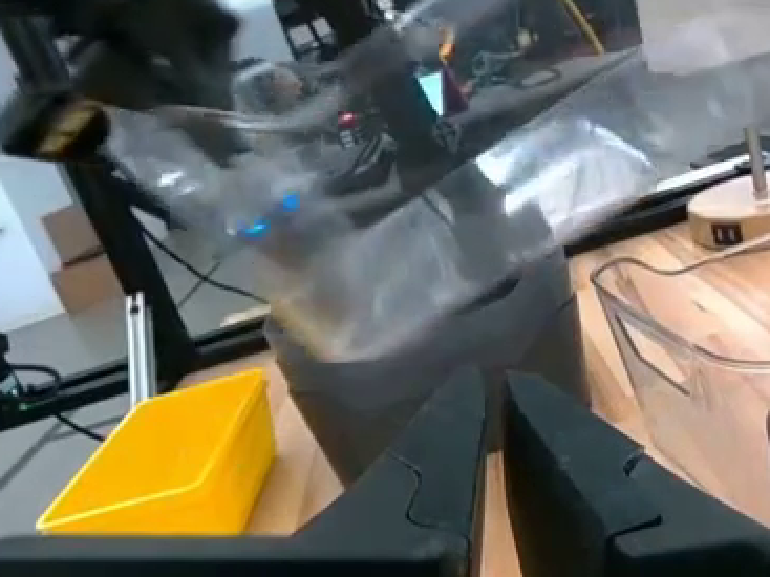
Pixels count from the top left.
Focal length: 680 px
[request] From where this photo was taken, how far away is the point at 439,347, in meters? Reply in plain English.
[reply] By my estimate, the point at 439,347 is 0.418 metres from the camera.
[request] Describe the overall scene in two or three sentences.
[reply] A wooden work surface holds a yellow bin, a dark grey container and a clear plastic container, with the dark jaws of a gripper in the foreground. A blurry sheet of clear plastic is stretched above the grey container, and a dark arm-like object is at the upper left. Behind the dark frame at the table's edge is a cluttered workspace with cables and equipment.
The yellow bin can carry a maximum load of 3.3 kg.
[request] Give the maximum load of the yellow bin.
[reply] 3.3 kg
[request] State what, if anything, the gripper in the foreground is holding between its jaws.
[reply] Nothing visible
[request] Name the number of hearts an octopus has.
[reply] Three hearts
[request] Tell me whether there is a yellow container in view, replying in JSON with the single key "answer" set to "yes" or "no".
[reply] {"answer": "yes"}
